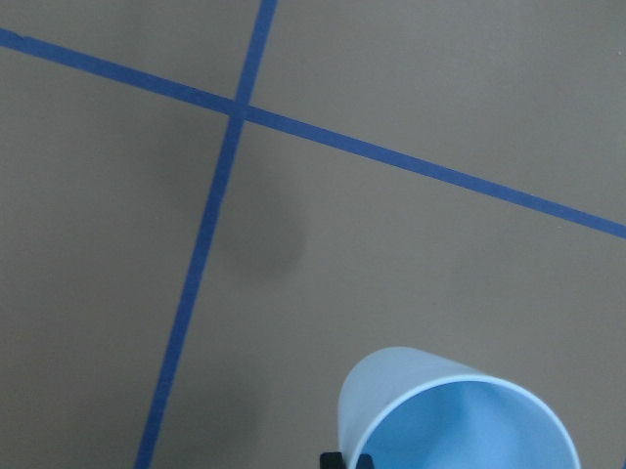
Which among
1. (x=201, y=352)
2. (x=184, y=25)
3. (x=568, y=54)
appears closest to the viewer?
(x=184, y=25)

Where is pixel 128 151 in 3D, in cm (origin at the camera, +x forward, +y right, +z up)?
(28.2, -11.4, 5.3)

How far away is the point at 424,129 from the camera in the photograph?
0.32m

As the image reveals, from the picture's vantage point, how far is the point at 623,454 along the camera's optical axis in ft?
1.27

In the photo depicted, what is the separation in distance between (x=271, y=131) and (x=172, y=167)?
6.8cm

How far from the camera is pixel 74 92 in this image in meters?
0.27

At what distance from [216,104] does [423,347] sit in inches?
8.90

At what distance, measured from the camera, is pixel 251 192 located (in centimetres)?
30.1

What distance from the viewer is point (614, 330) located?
37.3cm

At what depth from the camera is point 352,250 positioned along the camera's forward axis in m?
0.32

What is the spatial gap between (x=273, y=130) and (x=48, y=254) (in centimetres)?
16.0

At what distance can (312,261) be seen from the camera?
1.032 feet

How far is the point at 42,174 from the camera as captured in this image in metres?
0.27

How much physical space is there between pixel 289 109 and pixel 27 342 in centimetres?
22.1

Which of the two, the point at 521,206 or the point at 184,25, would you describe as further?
the point at 521,206

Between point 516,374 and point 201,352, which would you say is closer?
point 201,352

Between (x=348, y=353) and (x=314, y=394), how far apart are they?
3.8 centimetres

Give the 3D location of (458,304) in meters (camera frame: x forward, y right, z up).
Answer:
(0.341, 0.109, -0.051)

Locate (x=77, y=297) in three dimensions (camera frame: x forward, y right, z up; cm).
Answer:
(28.5, -14.8, -3.8)

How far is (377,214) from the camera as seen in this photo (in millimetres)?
321

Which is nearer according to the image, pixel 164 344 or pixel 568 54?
pixel 164 344

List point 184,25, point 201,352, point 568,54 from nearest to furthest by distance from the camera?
point 184,25
point 201,352
point 568,54

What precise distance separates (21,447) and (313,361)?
0.20 m
